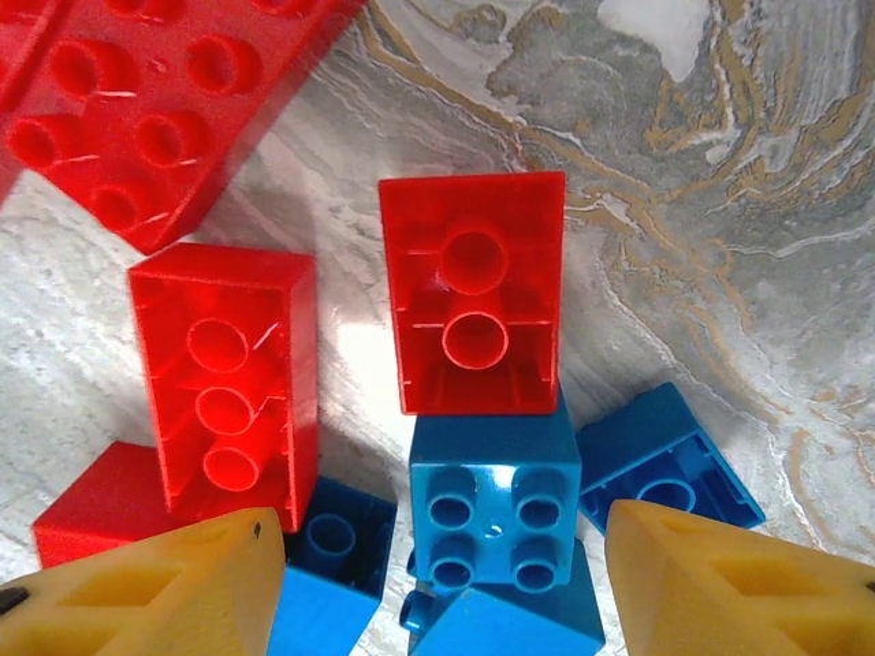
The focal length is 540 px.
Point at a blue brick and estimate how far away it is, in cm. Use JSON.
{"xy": [494, 479], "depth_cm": 9.9}
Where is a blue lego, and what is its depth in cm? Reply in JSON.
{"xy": [648, 451], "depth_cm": 11.2}
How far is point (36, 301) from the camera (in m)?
0.131
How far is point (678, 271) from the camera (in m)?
0.118
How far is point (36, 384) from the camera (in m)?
0.142
